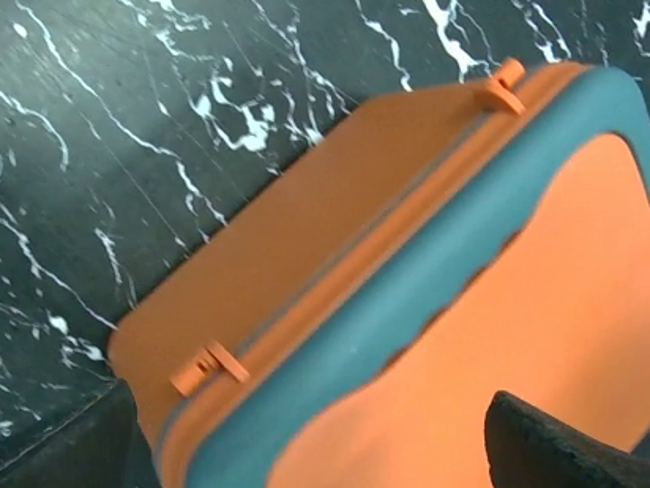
[request] To grab the bag located at (x=477, y=239), do I steer left or right?
[reply] right
[request] Check whether the latch located at (x=210, y=357) sits less than 0.02 m away from the jaw tips. Yes or no?
[reply] no
[request] would 0.1 m of forward travel leave the gripper short of the bag located at (x=477, y=239)
Yes or no?
[reply] no
